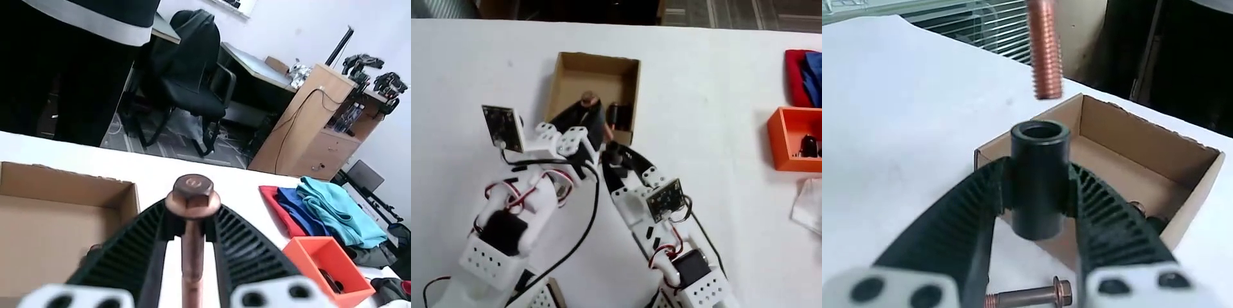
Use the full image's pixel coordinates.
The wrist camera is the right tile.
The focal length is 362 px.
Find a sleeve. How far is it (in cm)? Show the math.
Pixel: (1040, 176)
Edges: (1040, 120), (1040, 239)
Size in pixels = 239 - 120 = 119 px
Real size ≈ 4.3 cm
Distance from the camera = focal length · real size / size in pixels = 362 · 4.3 / 119 = 13.1 cm
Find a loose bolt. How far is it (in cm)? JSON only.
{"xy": [1028, 298], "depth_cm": 23.4}
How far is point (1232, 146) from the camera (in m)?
0.417
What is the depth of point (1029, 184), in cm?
12.4
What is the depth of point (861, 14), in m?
0.762
